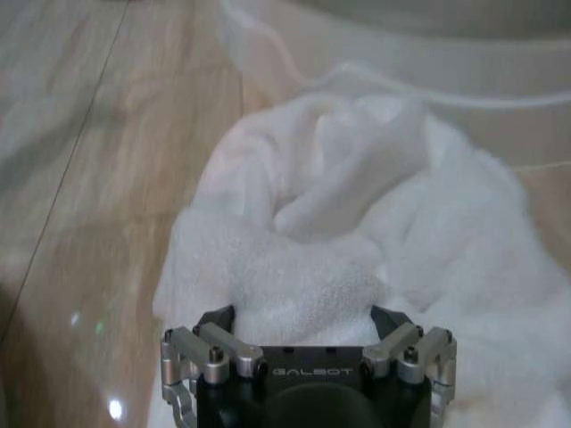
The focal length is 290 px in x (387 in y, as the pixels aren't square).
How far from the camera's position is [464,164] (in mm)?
303

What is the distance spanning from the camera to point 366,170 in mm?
304

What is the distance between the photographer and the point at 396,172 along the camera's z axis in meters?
0.319
